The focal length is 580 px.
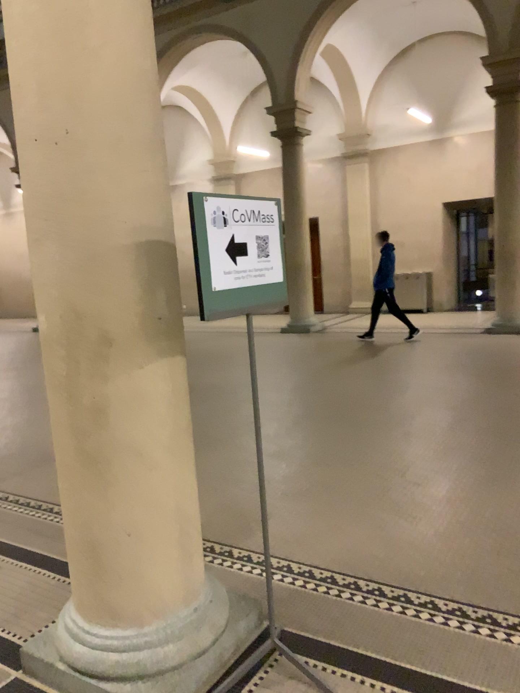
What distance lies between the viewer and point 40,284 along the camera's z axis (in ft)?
6.64

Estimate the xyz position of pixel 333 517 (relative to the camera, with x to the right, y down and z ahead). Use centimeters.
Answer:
(45, 108, 352)

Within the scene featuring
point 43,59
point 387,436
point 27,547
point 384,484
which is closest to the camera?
point 43,59

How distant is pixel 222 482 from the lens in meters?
4.22

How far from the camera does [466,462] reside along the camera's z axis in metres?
4.20

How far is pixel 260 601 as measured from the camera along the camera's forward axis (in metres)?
2.69

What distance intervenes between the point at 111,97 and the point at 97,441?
3.86ft

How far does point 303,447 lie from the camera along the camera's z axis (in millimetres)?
4762

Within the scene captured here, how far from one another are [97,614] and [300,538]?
1.39 metres

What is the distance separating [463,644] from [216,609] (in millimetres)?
1001

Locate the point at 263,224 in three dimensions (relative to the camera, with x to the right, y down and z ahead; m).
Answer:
(0.01, -0.41, 2.06)

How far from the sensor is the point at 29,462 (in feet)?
16.0

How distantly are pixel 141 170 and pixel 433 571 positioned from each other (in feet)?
7.63

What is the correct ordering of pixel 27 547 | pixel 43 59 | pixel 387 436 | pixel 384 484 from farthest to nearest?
pixel 387 436, pixel 384 484, pixel 27 547, pixel 43 59

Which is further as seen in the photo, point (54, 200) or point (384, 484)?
point (384, 484)

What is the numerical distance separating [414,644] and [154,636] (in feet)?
3.44

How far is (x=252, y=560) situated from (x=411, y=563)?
0.82 m

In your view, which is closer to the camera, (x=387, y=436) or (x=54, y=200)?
(x=54, y=200)

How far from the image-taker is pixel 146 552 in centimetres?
212

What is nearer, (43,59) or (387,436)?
(43,59)

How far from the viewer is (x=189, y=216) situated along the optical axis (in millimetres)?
1782

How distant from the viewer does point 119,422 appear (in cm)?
205

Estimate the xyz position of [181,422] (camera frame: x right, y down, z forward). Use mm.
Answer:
(-296, 320, 2221)
